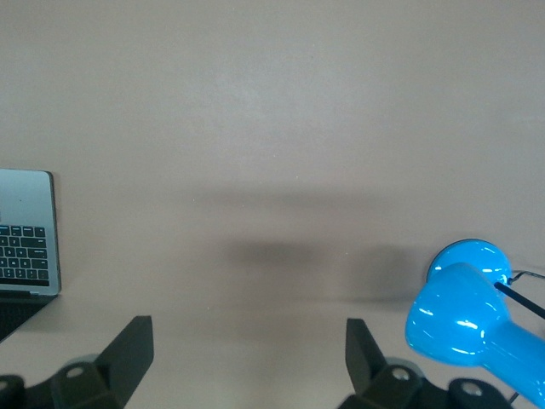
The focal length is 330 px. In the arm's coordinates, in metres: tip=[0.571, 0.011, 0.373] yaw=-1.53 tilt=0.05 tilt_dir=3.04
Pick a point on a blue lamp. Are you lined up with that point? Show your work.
Blue lamp: at (461, 324)
Where the gripper would land: (267, 204)
Error right in the picture ≈ 0.188 m
Error up in the picture ≈ -0.081 m
Picture right, in the arm's axes = (cos(yaw), sin(yaw)) = (cos(-1.53), sin(-1.53)) = (0.041, -0.999)
Picture up, in the arm's axes = (-sin(yaw), cos(yaw)) = (0.999, 0.041)
Move = error right × picture right + error up × picture up = 0.188 × (0.041, -0.999) + (-0.081) × (0.999, 0.041) = (-0.073, -0.191) m
Goal = tip + move = (0.571, 0.011) + (-0.073, -0.191) = (0.498, -0.180) m
Distance to move = √((-0.073)² + (-0.191)²) = 0.204 m
Lined up (within 0.02 m)? 0.204 ≥ 0.02, so no
